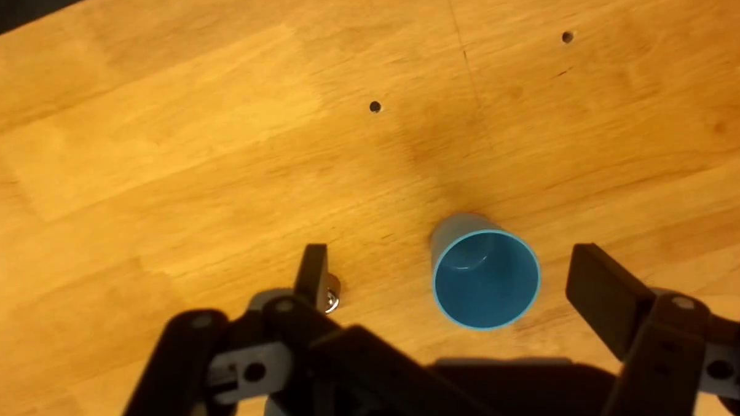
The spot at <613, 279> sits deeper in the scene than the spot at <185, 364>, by 4.3 centimeters.
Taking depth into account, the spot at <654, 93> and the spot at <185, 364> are 39.8 centimeters apart.
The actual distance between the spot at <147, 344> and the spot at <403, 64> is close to 34.6 centimeters.
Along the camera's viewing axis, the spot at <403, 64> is 35.7 centimeters out.
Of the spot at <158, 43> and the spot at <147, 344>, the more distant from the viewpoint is the spot at <147, 344>.
